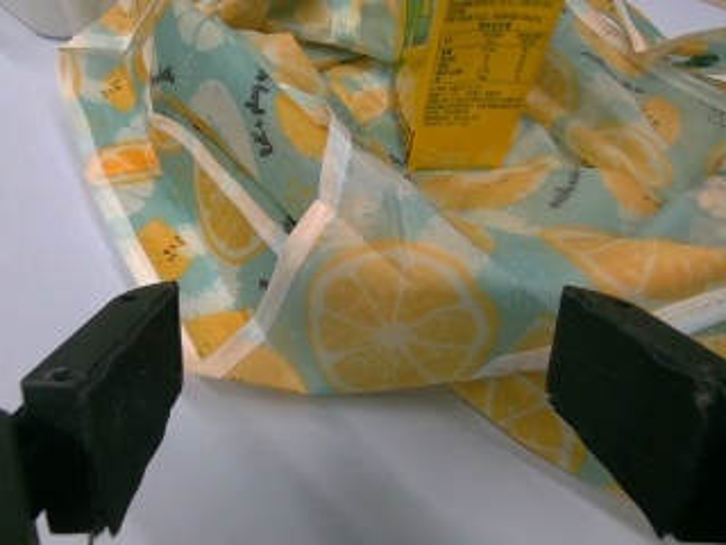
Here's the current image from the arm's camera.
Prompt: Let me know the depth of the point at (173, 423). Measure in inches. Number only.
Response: 5

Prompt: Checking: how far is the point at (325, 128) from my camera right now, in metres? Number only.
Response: 0.14

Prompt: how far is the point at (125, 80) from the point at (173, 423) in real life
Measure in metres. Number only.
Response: 0.16

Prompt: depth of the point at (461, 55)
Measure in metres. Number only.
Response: 0.18

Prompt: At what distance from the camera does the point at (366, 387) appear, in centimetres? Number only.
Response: 14

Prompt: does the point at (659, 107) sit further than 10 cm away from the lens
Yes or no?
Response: Yes.

